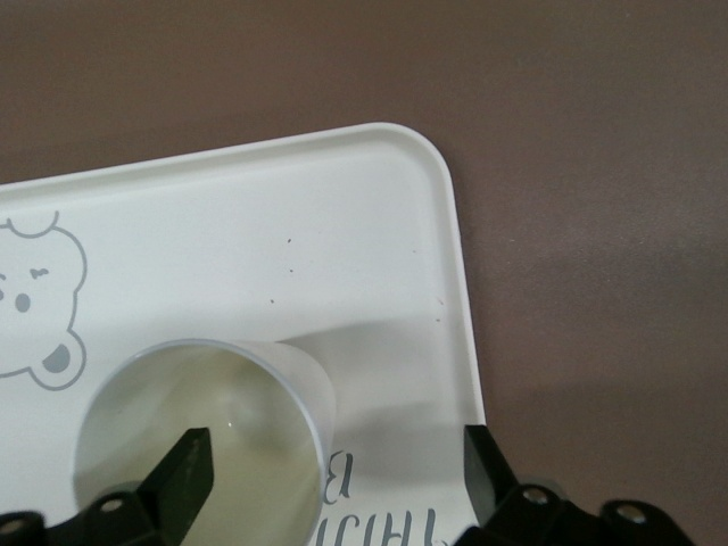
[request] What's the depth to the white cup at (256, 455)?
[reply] Depth: 20.0 centimeters.
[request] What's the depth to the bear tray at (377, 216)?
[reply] Depth: 20.1 centimeters.
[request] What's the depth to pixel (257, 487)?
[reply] Depth: 18.4 centimeters.
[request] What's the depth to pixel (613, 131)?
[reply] Depth: 20.0 centimeters.
